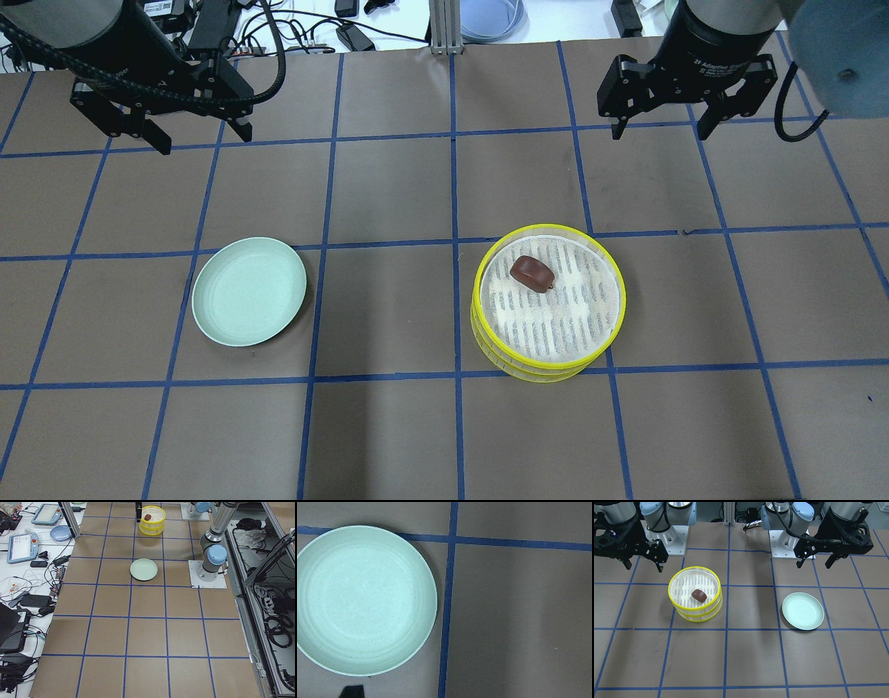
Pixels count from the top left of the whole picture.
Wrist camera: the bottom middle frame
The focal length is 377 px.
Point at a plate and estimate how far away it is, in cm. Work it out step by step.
Location: (360, 599)
Opposite edges: (359, 526), (359, 676)
Apparent span = 676 - 526 = 150 px
Physical span ≈ 20.1 cm
Depth = focal length · physical span / apparent span = 377 · 20.1 / 150 = 50.5 cm
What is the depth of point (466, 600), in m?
0.528
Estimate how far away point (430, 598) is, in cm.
50.7
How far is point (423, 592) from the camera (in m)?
0.513
